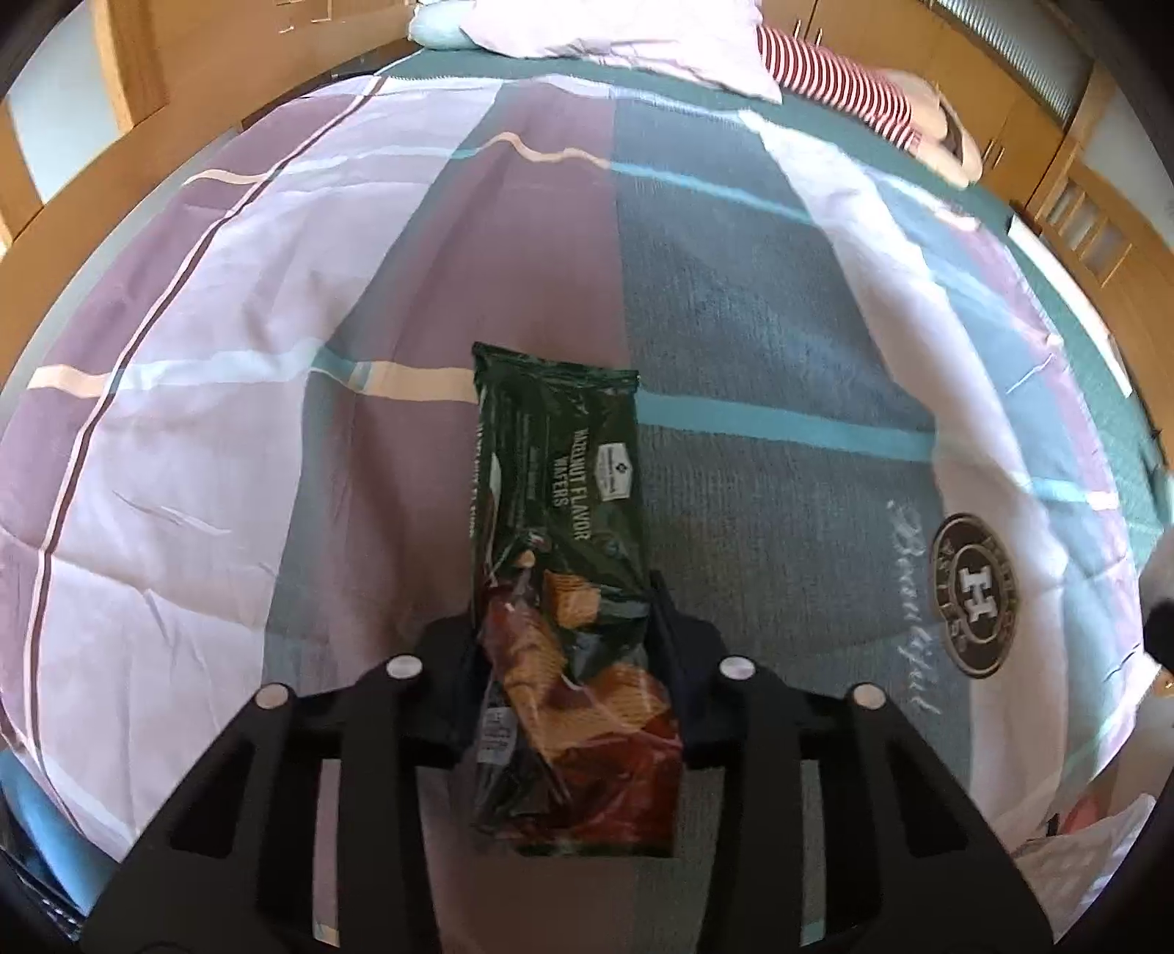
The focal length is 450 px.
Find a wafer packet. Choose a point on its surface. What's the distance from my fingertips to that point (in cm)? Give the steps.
Where the fingertips would meet: at (568, 589), depth ≈ 13.1 cm
Wafer packet: at (580, 743), depth ≈ 6.9 cm
Forward = object depth - fingertip depth = 6.9 - 13.1 = -6.2 cm
Right of the fingertips ≈ 0.2 cm
Down from the fingertips ≈ 1.3 cm
Straight-line distance = sqrt(forward^2 + right^2 + down^2) = sqrt((-6.2)^2 + 0.2^2 + 1.3^2) = 6.3 cm
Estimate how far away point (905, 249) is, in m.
0.27
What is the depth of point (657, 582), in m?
0.11
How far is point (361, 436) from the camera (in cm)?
14.3
